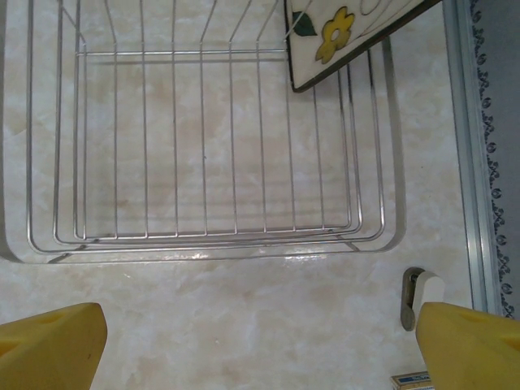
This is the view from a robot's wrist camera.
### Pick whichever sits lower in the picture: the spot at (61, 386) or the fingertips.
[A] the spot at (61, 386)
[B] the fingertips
A

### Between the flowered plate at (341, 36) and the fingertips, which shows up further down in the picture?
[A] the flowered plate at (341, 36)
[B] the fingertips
B

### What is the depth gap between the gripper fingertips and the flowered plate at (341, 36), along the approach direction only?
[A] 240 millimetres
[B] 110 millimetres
A

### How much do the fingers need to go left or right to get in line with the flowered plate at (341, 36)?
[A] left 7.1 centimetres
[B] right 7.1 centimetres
B

